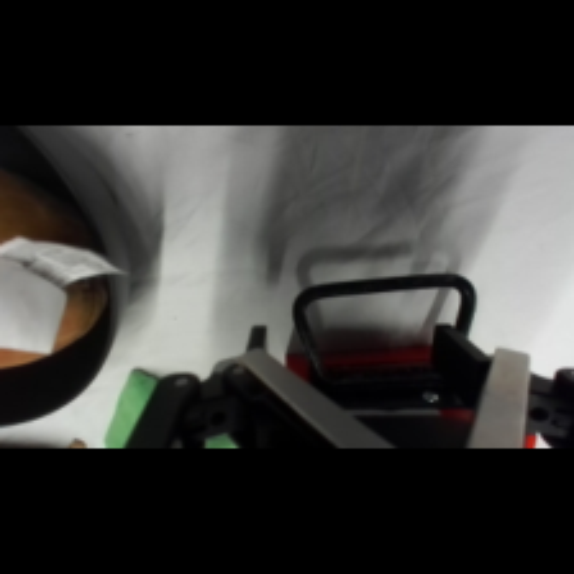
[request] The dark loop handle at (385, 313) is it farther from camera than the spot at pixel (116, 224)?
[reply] yes
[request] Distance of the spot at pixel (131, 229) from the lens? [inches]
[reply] about 7.3 inches
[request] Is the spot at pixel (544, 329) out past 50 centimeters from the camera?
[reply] no
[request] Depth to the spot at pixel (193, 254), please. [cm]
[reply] about 19.3 centimeters
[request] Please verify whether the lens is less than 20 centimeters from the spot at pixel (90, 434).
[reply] no
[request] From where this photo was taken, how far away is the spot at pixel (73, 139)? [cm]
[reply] about 16.6 centimeters
